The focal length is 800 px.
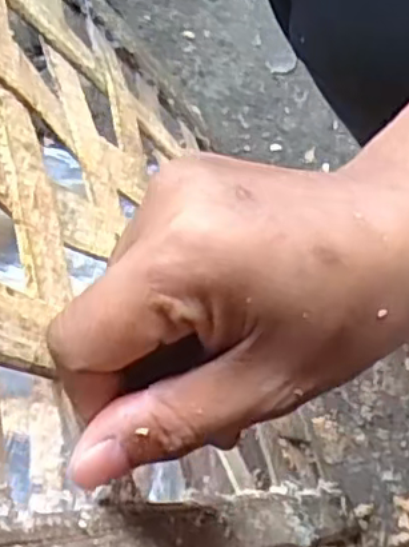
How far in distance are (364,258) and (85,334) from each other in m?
0.075

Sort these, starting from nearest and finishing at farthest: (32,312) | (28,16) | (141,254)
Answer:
(141,254), (32,312), (28,16)

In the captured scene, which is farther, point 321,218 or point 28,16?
point 28,16

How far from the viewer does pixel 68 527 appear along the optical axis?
7.62 inches

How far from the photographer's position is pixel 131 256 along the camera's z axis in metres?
0.202

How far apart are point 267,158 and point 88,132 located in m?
0.338

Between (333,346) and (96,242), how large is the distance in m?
0.134

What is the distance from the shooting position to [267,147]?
2.262ft

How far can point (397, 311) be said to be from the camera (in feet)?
0.714

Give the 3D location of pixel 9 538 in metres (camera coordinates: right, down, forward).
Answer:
(-0.040, 0.054, 0.167)

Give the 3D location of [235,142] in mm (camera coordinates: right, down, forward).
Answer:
(27, -115, 690)

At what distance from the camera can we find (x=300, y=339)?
20.5 cm

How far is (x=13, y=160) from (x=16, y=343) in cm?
8.0

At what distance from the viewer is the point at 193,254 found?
0.194 m

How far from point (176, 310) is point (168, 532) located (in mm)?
87

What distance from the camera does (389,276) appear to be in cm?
21.4

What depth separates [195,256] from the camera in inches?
7.66

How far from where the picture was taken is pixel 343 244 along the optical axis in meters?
0.208

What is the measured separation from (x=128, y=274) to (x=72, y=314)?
1.8cm

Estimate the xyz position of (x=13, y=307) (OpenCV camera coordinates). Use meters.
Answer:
(-0.053, 0.009, 0.220)

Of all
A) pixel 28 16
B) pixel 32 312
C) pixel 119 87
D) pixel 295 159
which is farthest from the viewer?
pixel 295 159
